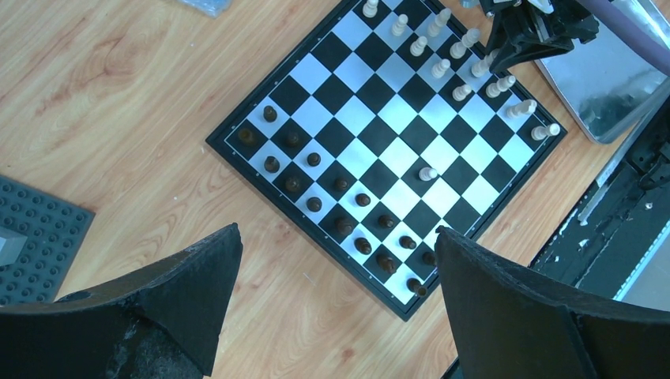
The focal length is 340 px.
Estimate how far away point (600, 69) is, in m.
0.455
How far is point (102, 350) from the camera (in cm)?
6.1
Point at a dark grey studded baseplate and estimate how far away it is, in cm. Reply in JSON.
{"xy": [43, 217], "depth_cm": 37.3}
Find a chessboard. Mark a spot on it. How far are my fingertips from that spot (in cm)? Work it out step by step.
Where the fingertips would meet: pixel (337, 233), depth ≈ 14.9 cm
Chessboard: pixel (350, 120), depth ≈ 40.1 cm
Ahead = object depth − fingertip depth = 40.1 − 14.9 = 25.2 cm
Right of the fingertips ≈ 1.2 cm
Down from the fingertips ≈ -10.2 cm
Total distance = √(ahead² + right² + down²) = √(25.2² + 1.2² + (-10.2)²) = 27.2 cm
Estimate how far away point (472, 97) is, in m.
0.418
